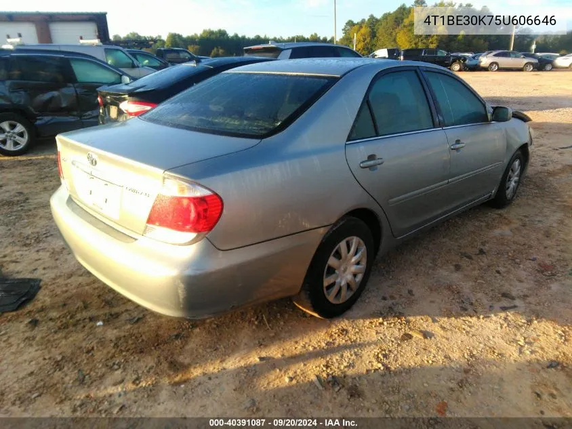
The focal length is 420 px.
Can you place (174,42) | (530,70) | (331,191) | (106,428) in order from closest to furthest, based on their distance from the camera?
1. (106,428)
2. (331,191)
3. (530,70)
4. (174,42)

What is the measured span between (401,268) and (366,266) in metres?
0.71

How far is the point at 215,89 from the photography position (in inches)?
118

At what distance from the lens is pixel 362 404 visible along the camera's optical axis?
2048mm

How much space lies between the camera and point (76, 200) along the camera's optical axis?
250cm

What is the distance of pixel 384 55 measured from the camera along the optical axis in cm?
2753

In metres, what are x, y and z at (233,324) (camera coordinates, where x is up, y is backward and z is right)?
(-0.69, -2.62, -0.33)

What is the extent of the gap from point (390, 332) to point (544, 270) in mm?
1600

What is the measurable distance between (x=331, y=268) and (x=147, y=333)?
1174 millimetres

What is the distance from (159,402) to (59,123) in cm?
622

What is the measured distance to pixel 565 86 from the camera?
712 inches

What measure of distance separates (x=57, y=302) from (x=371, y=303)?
83.0 inches

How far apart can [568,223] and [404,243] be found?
1.79m

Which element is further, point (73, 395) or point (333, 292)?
point (333, 292)

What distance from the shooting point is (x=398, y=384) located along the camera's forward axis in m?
2.17

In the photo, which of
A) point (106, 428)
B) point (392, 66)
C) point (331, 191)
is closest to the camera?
point (106, 428)

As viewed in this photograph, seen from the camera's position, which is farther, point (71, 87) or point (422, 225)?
point (71, 87)

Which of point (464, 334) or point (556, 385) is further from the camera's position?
point (464, 334)

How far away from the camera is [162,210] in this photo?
1.92 meters

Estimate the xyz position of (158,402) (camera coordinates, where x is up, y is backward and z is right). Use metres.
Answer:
(-0.92, -2.04, -0.62)

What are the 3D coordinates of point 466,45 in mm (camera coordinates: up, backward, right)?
(19609, -48545, 20991)

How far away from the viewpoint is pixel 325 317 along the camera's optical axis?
8.59 feet

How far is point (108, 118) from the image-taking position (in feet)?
18.4
